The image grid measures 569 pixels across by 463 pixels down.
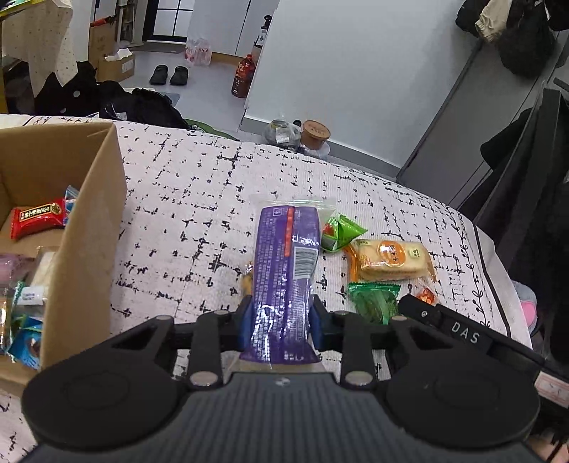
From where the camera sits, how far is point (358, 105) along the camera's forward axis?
115.6cm

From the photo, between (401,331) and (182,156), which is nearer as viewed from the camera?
(401,331)

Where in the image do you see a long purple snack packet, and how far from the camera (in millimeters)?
(284, 270), 143 millimeters

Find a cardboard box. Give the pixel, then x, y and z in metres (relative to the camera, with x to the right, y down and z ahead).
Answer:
[85, 249], at (-0.115, 0.007, 0.124)

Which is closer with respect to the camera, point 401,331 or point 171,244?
point 401,331

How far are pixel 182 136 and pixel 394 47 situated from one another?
44.37 inches

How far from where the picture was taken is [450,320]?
0.140 meters

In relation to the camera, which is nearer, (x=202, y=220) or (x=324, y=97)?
(x=202, y=220)

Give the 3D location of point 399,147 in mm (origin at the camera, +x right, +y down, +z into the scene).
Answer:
(658, -497, 1306)

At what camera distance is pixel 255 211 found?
11.11 inches

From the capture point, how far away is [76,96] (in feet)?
2.812

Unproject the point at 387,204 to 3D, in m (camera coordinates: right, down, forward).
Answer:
(0.146, -0.046, 0.342)

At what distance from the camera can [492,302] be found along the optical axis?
280 millimetres

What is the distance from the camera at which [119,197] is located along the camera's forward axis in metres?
0.197

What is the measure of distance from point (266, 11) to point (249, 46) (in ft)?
1.221

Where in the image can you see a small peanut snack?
[246, 280]

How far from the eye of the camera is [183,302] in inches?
7.79

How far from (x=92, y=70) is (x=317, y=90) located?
46.22 inches

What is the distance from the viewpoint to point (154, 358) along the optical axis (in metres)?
0.064

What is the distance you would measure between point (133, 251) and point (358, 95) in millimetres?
1251
